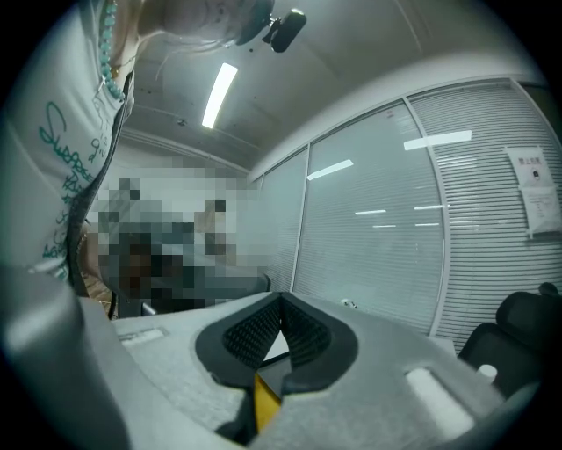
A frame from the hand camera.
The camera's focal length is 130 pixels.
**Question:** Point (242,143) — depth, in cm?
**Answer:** about 305 cm

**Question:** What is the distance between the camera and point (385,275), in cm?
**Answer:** about 65 cm

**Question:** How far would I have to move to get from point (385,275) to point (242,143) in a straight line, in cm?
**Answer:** about 381 cm

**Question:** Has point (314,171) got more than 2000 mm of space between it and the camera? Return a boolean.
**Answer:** false

